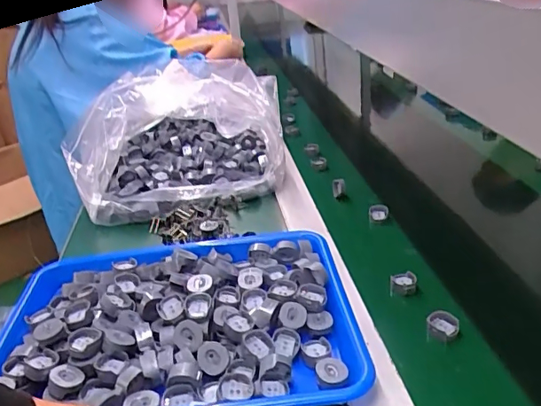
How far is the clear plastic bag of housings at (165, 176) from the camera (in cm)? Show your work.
Opposite edges: (62, 142), (284, 142)
Real size: about 35.6 cm
Apparent size = 284 - 62 = 222 px
Focal length: about 490 px
Distance = focal length * real size / apparent size = 490 * 35.6 / 222 = 78.6 cm
